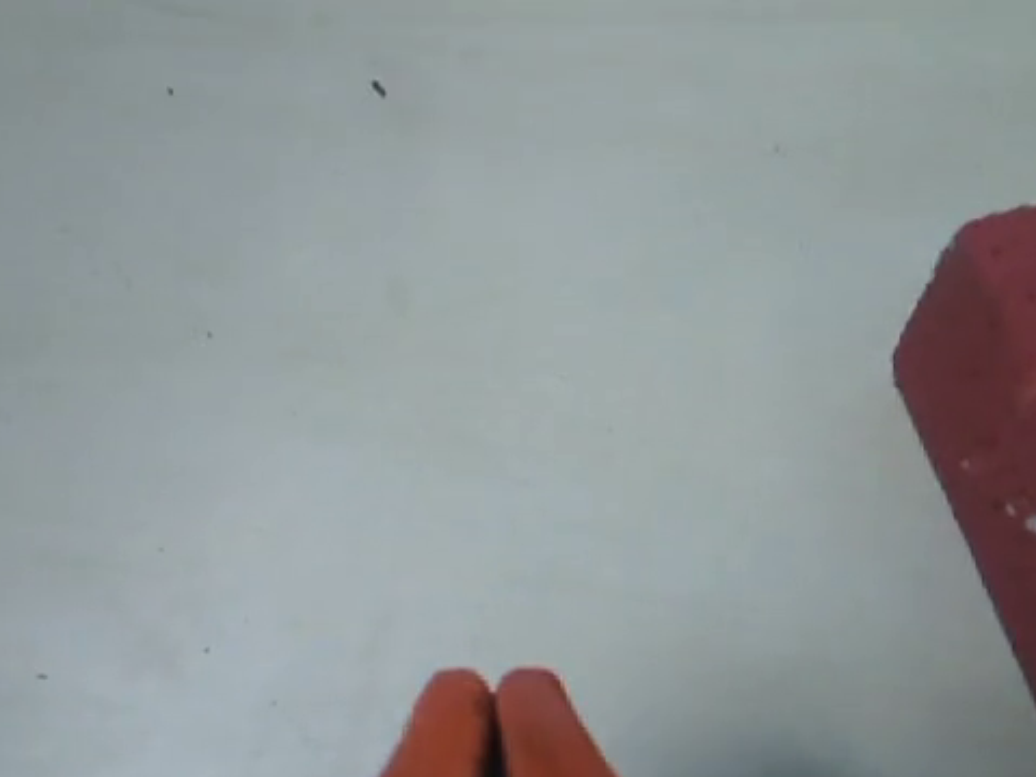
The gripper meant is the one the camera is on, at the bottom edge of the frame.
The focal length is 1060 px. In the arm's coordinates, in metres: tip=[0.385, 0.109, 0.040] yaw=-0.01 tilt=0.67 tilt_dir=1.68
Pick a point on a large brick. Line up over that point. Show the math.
Large brick: at (1034, 362)
Where the gripper would land: (522, 772)
Error right in the image ≈ 0.069 m
Error up in the image ≈ 0.050 m
Image right, in the arm's axes = (cos(yaw), sin(yaw)) = (cos(-0.01), sin(-0.01)) = (1.000, -0.010)
Image up, in the arm's axes = (-sin(yaw), cos(yaw)) = (0.010, 1.000)
Move = error right × image right + error up × image up = 0.069 × (1.000, -0.010) + 0.050 × (0.010, 1.000) = (0.070, 0.049) m
Target = tip + move = (0.385, 0.109) + (0.070, 0.049) = (0.455, 0.158) m
Length of the move = √(0.070² + 0.049²) = 0.085 m
Already lined up (within 0.02 m)? 0.085 ≥ 0.02, so no
